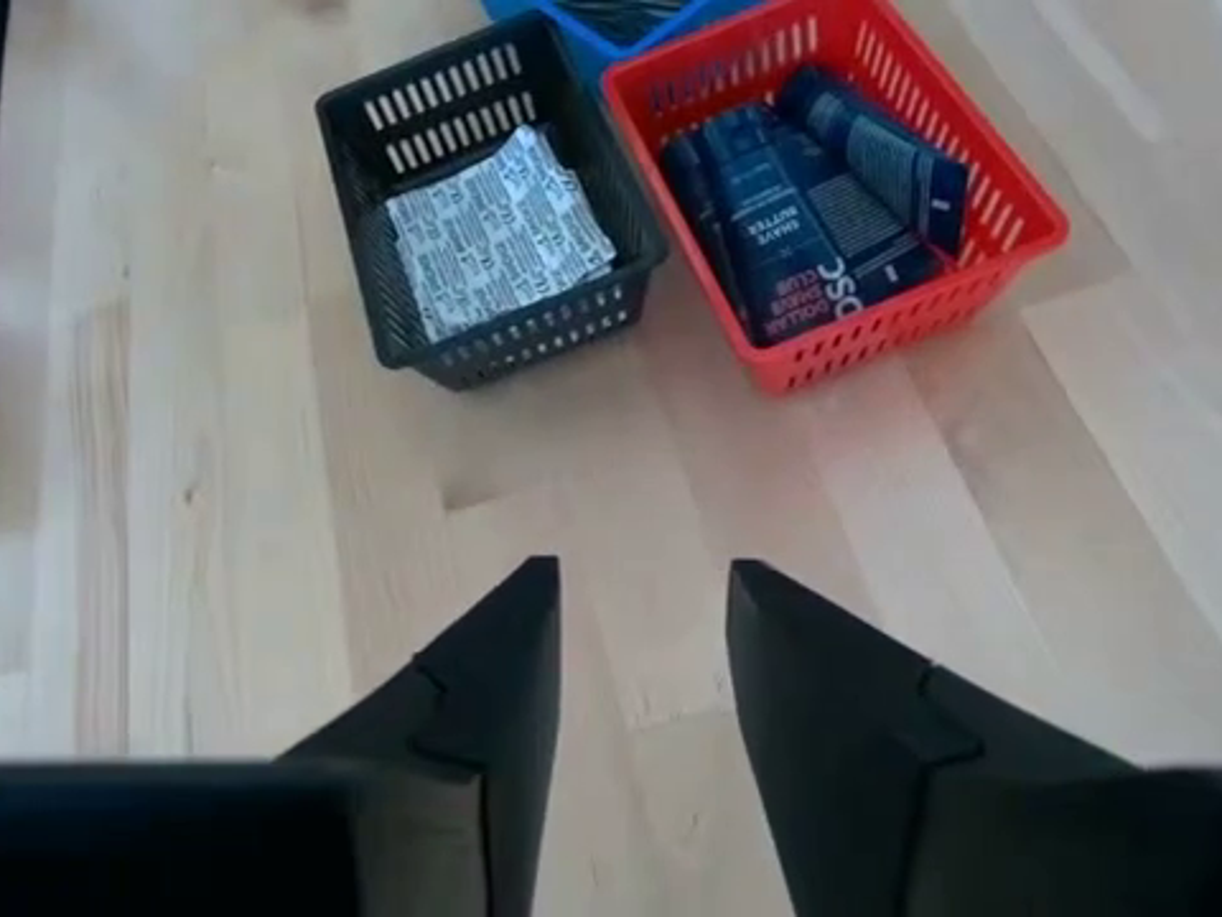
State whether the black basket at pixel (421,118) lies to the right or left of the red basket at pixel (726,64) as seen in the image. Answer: left
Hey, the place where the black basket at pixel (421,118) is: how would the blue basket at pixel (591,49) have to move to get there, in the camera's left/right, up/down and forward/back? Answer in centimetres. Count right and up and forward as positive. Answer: (-7.8, -1.3, 3.8)
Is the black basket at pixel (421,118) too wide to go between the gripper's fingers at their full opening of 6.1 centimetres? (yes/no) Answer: Yes
